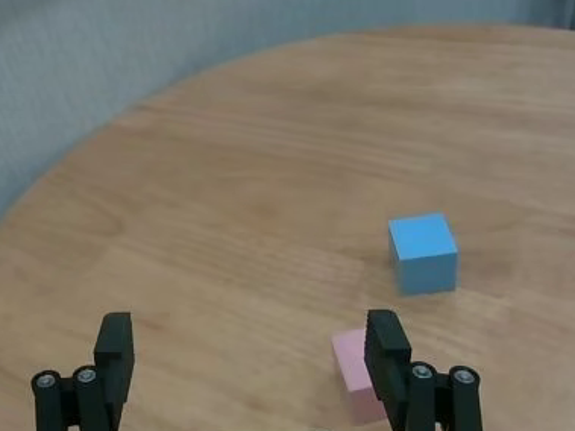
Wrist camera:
Query: What's the depth to the point at (x=443, y=387) (inches)?
Result: 5.9
Query: Depth to the point at (x=261, y=211), please. (Unit: inches)
Result: 15.8
Query: How far does the camera sit from the point at (x=521, y=201) (inches)?
Result: 15.0
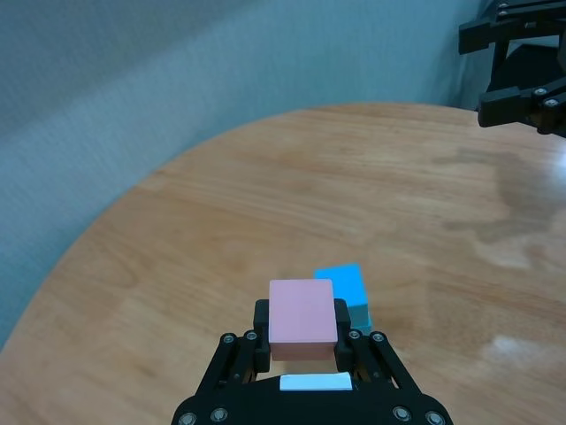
Query: What's the depth to the point at (x=139, y=31) (inches)?
Result: 14.0
Query: Depth to the pale pink block near (x=303, y=310), please. (Unit: inches)
Result: 6.0
Query: How far does the camera sit from the point at (x=95, y=315) (inches)?
Result: 12.1
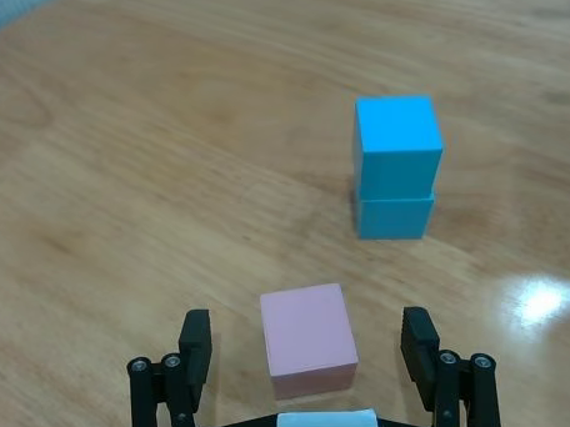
Query: What's the depth to the pink block near (x=306, y=340) (inches)?
Result: 6.7
Query: Depth to the point at (x=173, y=257), please. (Unit: inches)
Result: 8.9
Query: How far does the camera sit from the point at (x=391, y=307) (inches)?
Result: 8.2
